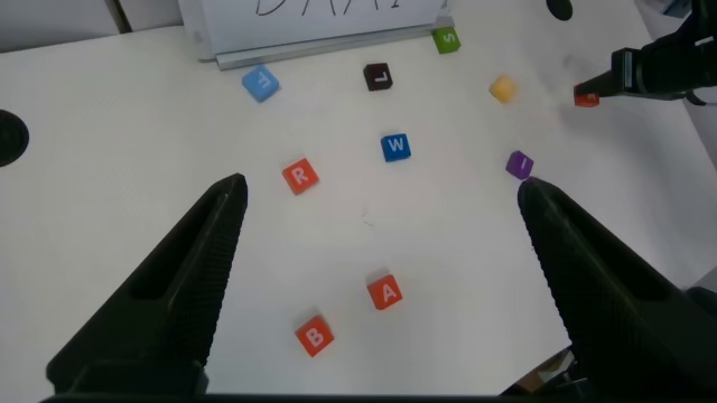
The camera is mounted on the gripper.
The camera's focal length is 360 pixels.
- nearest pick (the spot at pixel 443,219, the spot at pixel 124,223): the spot at pixel 124,223
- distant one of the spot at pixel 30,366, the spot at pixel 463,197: the spot at pixel 463,197
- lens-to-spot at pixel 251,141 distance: 0.406 m
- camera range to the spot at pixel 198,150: 0.386 m
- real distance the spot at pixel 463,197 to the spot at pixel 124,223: 0.392 m
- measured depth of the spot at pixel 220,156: 0.392 m
